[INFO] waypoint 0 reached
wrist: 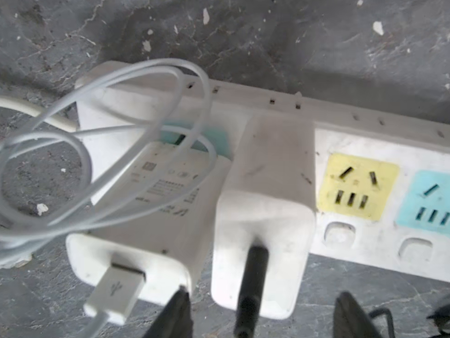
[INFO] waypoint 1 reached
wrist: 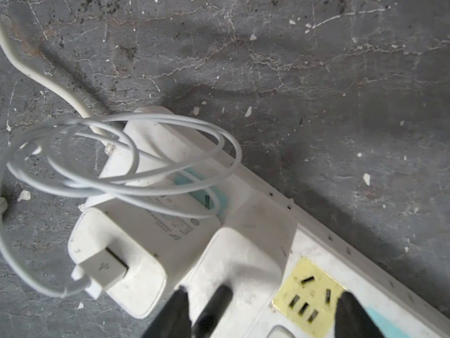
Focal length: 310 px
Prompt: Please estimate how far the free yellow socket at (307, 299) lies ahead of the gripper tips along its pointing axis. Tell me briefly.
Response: 5.4 centimeters from the fingertips.

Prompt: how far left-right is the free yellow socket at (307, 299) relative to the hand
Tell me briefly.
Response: About 2.2 centimeters to the right.

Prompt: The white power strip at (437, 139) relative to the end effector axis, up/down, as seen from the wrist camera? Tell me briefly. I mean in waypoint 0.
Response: Jog 1.7 centimeters up.

